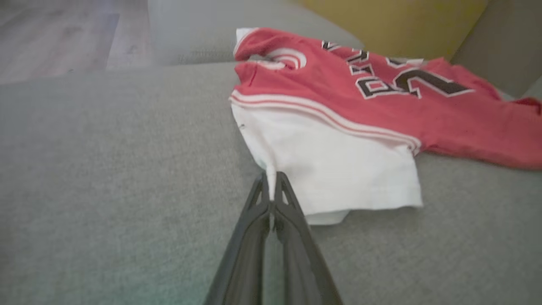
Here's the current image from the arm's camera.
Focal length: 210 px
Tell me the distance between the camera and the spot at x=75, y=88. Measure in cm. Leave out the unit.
18.7

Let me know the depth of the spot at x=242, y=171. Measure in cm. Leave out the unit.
13.3

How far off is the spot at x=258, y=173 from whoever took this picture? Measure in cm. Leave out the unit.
13.4

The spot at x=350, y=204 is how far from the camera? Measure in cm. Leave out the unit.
12.1

